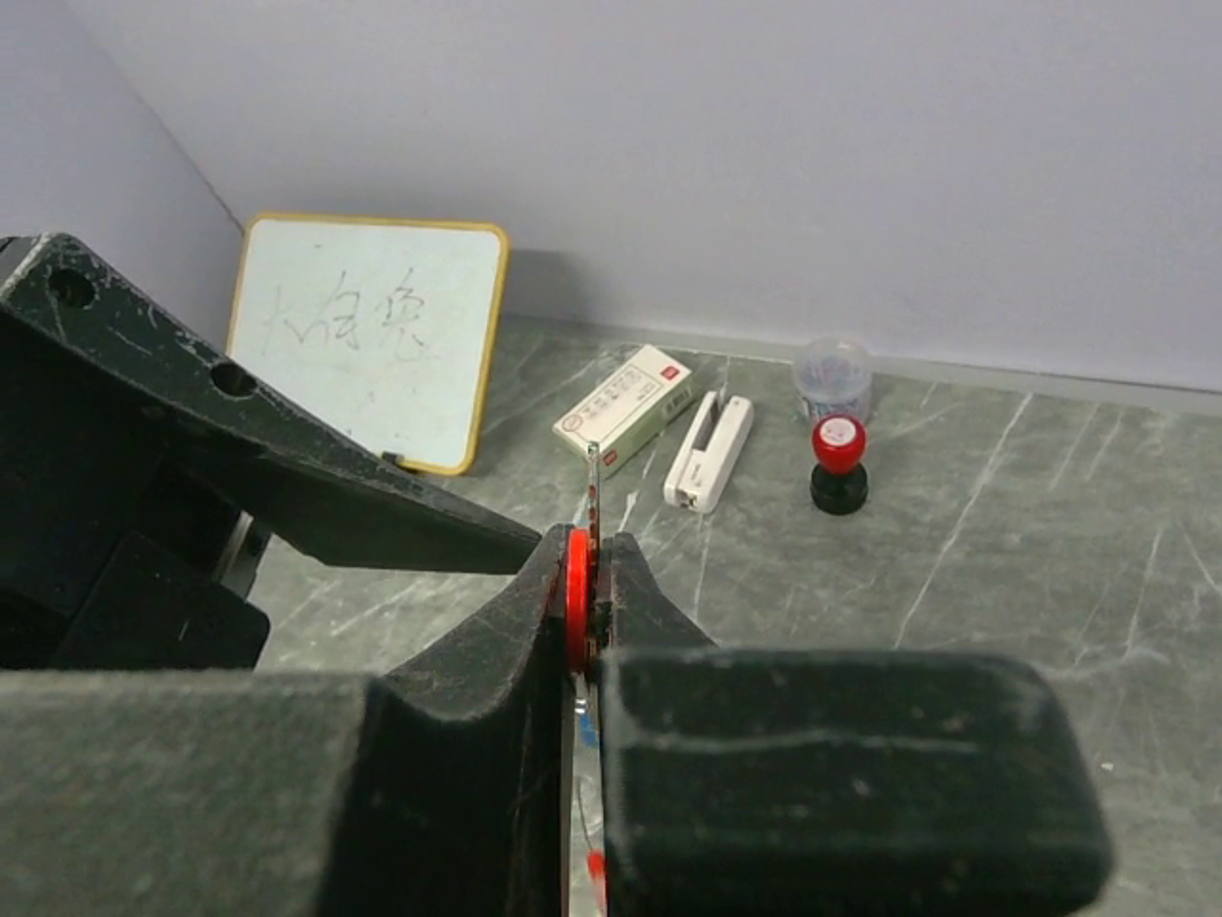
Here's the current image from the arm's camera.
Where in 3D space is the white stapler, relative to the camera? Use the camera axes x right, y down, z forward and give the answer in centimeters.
[7.3, -1.7, 58.5]
